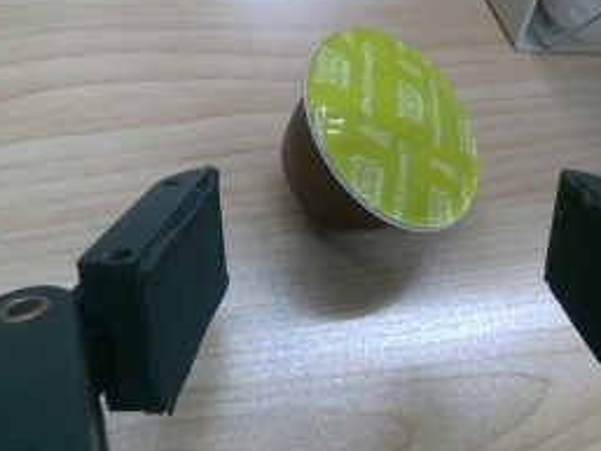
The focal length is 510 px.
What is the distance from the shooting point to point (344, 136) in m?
0.109

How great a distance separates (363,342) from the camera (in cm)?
12.7

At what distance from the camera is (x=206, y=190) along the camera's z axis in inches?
3.39

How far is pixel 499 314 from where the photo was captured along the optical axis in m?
0.135

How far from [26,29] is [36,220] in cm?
7.3

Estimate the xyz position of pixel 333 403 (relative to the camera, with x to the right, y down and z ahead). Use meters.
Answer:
(0.008, 0.041, 0.119)

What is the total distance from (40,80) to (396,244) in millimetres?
116

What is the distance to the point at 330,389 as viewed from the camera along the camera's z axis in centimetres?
12.0

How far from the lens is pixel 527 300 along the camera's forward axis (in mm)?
138

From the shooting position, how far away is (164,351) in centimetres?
7.4

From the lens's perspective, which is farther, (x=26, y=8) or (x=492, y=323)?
(x=26, y=8)

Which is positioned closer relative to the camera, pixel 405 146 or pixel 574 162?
pixel 405 146

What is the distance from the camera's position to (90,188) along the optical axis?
0.465 feet

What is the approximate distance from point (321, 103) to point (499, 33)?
133 millimetres

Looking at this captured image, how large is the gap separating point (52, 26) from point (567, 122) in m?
0.182

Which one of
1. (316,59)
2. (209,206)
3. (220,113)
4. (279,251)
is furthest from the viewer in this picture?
(220,113)

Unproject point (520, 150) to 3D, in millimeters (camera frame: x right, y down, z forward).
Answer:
(76, -26, 169)

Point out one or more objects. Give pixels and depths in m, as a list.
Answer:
- capsule (382,132): 0.115 m
